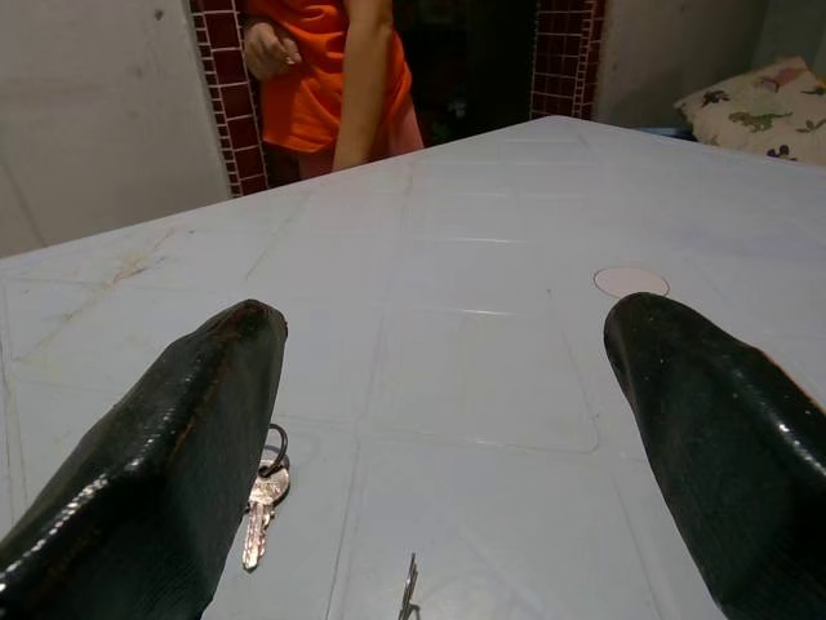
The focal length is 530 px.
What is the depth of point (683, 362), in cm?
7.7
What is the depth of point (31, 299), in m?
0.40
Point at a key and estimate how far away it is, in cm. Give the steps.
Position in the image: (267, 491)
Edges: (242, 562), (276, 470)
Size in pixels = sqrt((276 - 242)^2 + (562 - 470)^2) = 98 px
True size: about 4.0 cm
Distance = focal length * true size / size in pixels = 530 * 4.0 / 98 = 21.6 cm
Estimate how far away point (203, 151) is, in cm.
87.3
